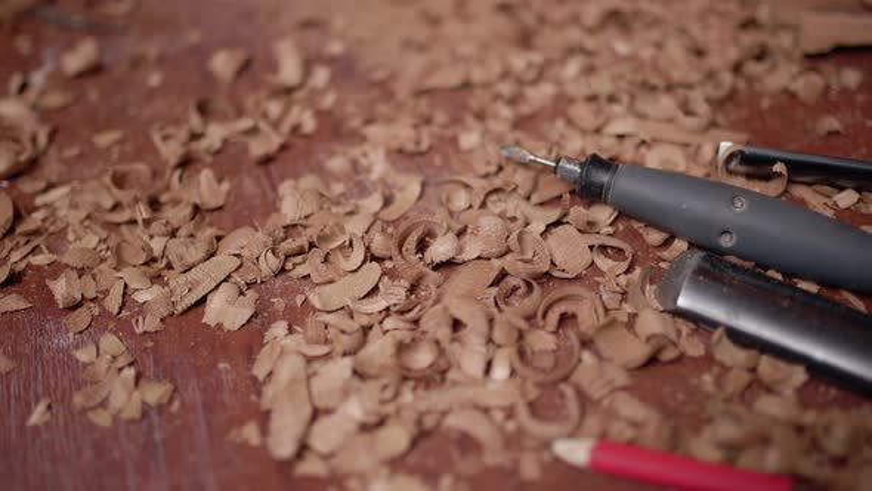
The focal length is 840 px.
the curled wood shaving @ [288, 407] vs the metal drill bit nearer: the curled wood shaving
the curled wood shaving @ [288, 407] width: 11mm
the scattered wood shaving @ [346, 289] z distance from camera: 247mm
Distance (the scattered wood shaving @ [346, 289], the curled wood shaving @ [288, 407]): 41mm
